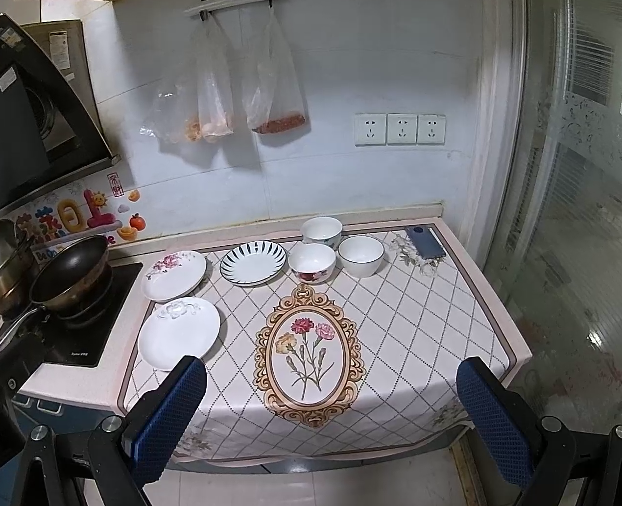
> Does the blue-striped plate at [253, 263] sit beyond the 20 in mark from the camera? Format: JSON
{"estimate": true}
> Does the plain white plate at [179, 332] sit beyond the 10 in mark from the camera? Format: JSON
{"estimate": true}
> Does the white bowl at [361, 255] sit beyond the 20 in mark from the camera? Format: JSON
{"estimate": true}
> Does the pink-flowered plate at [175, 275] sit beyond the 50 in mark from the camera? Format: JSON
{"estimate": false}
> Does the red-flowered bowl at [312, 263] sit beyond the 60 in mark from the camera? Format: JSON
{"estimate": false}
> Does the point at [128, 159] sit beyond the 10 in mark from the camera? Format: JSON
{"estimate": true}
